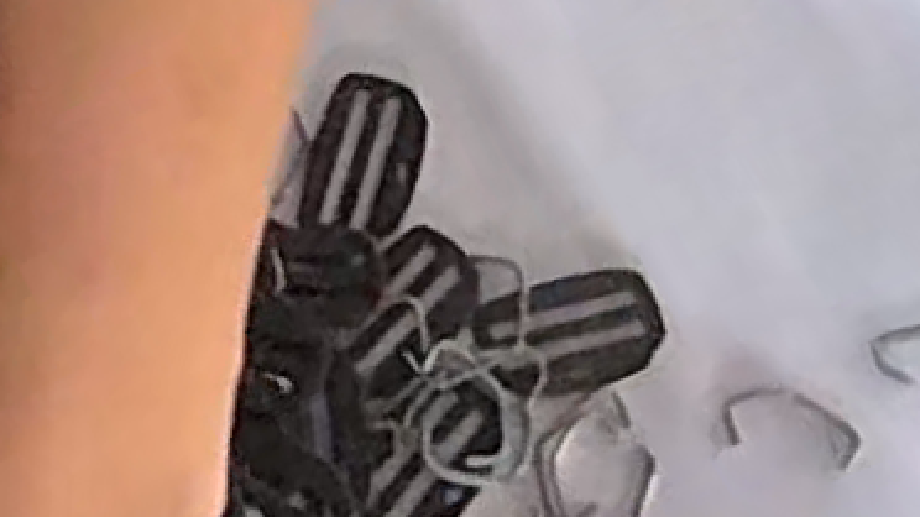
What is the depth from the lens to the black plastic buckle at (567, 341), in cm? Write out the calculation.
Edges: (482, 361), (663, 314)
True size across the view ~ 4.6 cm
Size in the image = sqrt((663 - 482)**2 + (361 - 314)**2) = 187 px
Focal length ~ 1630 px
Depth = focal length * true size / size in the image = 1630 * 4.6 / 187 = 40.1 cm
